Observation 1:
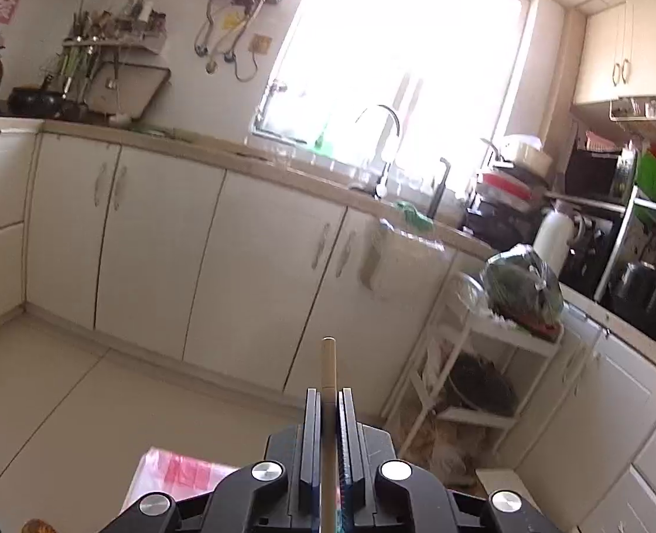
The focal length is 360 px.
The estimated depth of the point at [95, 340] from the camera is 44.1 inches.
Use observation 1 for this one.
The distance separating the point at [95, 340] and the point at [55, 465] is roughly 22.9 inches.
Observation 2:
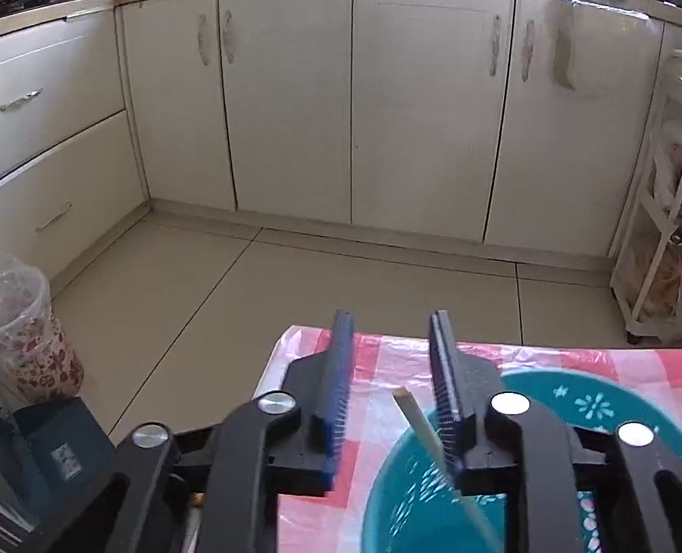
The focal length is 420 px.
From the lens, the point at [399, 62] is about 34.0 inches away.
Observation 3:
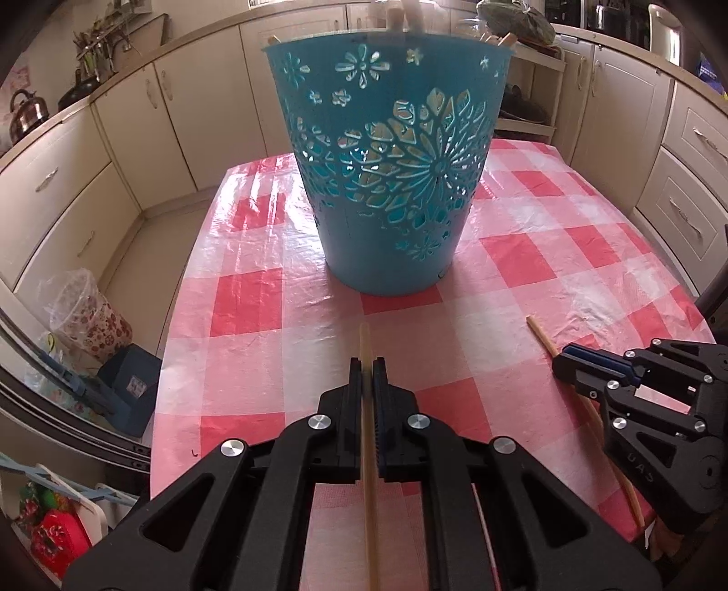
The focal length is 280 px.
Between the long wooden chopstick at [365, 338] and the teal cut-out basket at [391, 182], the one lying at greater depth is the long wooden chopstick.
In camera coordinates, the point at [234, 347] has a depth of 6.6 inches.
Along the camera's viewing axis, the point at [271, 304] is 7.4 inches out.
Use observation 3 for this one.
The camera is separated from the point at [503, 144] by 13.5 inches.
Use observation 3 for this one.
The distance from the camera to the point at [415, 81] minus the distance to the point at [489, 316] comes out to -4.0 inches.
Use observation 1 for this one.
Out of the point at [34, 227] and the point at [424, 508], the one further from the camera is the point at [34, 227].
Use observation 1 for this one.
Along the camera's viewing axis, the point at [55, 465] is 24.2 inches out.
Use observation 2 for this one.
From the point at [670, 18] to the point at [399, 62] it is 26.1 inches.
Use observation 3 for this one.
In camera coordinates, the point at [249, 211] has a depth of 10.2 inches.
